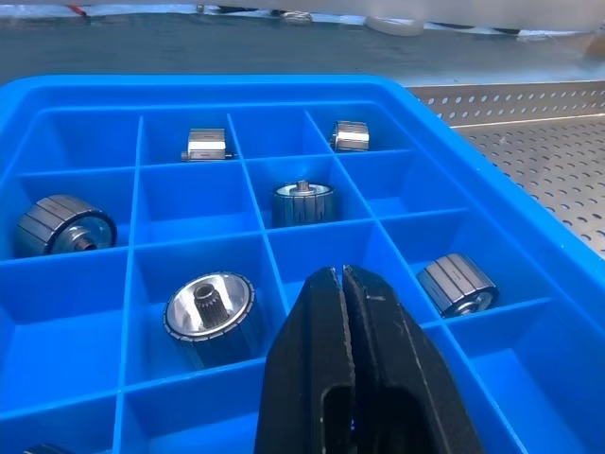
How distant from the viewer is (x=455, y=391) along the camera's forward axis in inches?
2.46

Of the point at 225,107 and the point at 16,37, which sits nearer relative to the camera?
the point at 225,107

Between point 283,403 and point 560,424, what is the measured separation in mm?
135

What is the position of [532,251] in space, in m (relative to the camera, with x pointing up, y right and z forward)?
(-0.008, 0.090, 0.148)

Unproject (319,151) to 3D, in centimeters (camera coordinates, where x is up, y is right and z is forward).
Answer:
(4.7, 0.8, 22.1)

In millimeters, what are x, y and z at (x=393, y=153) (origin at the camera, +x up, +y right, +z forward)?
(44, 50, 212)

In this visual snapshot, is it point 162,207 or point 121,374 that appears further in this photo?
point 162,207

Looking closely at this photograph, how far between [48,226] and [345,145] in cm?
15.8

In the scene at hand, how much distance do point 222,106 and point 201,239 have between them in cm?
10.2

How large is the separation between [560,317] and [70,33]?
53.9 cm

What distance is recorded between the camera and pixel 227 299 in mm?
139

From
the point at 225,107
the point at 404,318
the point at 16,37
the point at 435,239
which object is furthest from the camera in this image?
the point at 16,37

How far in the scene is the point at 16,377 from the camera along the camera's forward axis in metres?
0.133

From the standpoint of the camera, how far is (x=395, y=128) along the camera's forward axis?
0.751 ft

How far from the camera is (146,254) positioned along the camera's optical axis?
14.4cm

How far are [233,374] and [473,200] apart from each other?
0.131 m

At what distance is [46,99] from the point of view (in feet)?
0.611

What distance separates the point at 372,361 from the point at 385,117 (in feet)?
0.658

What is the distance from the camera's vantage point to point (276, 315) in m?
0.137

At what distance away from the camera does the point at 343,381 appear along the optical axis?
0.200 ft

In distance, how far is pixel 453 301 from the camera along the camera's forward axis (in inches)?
5.71

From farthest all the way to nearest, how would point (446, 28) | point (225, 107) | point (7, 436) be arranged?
point (446, 28)
point (225, 107)
point (7, 436)

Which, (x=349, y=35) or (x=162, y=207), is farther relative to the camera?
(x=349, y=35)
